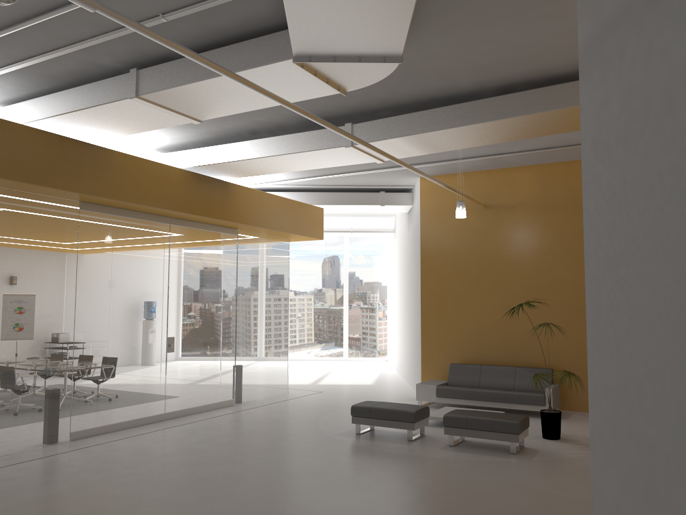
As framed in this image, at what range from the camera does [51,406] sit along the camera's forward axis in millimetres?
7827

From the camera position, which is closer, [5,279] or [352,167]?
[5,279]

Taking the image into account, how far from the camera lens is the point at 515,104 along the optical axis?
7015 mm

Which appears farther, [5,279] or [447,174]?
[447,174]

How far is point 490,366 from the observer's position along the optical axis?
1094 centimetres

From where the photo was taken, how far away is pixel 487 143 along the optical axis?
26.5 feet

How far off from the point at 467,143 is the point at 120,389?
614cm

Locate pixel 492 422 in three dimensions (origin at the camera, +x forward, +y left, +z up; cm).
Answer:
(755, -190, -209)

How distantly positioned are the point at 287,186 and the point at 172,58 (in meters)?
6.76

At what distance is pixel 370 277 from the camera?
20216 millimetres

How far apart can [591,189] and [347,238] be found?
16.4 metres

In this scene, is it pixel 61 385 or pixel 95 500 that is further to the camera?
pixel 61 385

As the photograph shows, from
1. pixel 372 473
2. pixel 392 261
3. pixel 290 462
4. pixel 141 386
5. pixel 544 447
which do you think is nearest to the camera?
pixel 372 473

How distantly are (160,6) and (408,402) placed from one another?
8.40 metres

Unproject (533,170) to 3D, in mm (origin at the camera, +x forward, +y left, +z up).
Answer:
(11170, -3584, 1631)

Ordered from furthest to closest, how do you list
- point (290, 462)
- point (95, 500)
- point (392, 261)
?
1. point (392, 261)
2. point (290, 462)
3. point (95, 500)

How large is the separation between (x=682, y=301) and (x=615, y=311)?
2.32ft

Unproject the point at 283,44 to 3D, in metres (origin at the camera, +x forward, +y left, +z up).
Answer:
(5.54, 0.56, 1.98)

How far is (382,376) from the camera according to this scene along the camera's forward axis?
615 inches

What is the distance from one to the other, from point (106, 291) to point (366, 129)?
4416 mm

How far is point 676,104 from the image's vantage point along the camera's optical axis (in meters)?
2.97

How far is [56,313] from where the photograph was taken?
26.0 ft

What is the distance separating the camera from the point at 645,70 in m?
3.27
